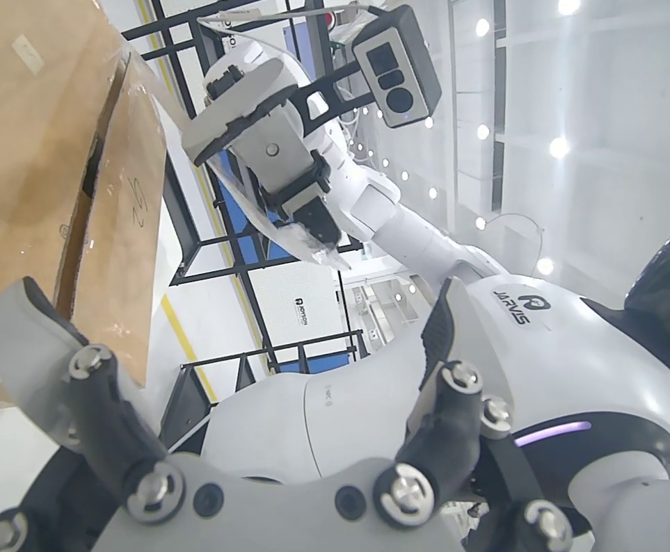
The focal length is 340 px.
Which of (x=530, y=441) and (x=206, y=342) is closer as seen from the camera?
(x=530, y=441)

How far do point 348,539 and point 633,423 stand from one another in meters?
0.442

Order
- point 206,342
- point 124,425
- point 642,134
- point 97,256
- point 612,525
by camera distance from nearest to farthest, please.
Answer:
point 124,425 < point 97,256 < point 612,525 < point 206,342 < point 642,134

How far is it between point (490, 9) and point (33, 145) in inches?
215.31

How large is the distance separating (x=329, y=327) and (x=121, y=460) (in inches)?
151.33

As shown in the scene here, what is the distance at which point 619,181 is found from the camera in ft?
12.051

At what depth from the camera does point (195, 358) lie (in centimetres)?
210.3

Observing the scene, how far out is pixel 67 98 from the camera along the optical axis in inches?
7.53

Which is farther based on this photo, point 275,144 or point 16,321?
point 275,144

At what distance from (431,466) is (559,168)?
16.442 ft

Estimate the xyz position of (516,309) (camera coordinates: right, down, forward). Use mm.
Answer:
(221, 41, 443)

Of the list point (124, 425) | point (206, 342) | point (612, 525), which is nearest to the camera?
point (124, 425)

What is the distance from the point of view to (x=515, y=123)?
4431 mm

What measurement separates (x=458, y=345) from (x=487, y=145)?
5.500 metres

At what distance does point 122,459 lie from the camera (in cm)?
5.7

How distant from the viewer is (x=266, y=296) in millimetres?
3565

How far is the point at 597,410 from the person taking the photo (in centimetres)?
36.3

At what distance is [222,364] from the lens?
2518 mm

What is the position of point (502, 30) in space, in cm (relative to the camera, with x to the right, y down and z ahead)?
(203.5, -296.5, 411.1)

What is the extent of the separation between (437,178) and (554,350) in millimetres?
5799

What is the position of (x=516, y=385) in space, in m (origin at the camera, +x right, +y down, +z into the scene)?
(0.196, 0.119, 0.393)

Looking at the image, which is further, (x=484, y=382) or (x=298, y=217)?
(x=298, y=217)

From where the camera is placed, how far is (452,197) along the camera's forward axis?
559.7 cm
